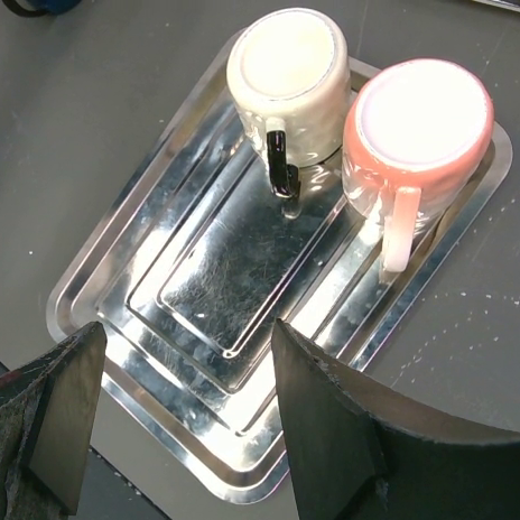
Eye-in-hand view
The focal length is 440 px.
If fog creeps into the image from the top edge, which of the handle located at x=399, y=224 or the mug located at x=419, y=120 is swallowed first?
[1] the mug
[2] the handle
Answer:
[1] the mug
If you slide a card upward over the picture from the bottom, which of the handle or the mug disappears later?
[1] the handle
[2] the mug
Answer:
[2] the mug
